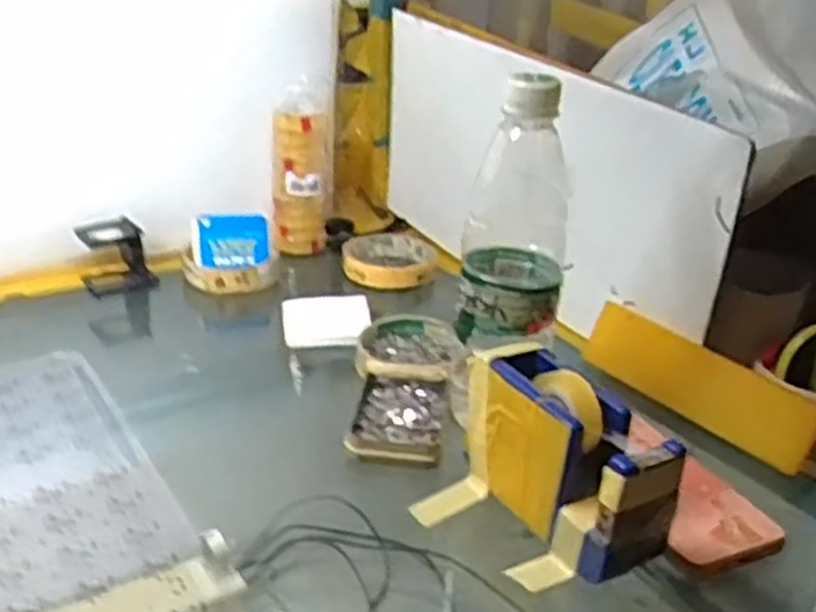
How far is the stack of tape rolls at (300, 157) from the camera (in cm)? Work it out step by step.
Edges: (302, 79), (299, 255)
Real size ≈ 16.7 cm
Apparent size = √((302 - 299)² + (255 - 79)²) = 176 px
Focal length ≈ 870 px
Depth = focal length · real size / apparent size = 870 · 16.7 / 176 = 82.6 cm
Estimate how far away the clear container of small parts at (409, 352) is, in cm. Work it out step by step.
Edges: (356, 344), (464, 352)
Real size ≈ 8.1 cm
Apparent size = √((464 - 356)² + (352 - 344)²) = 108 px
Depth = focal length · real size / apparent size = 870 · 8.1 / 108 = 65.2 cm
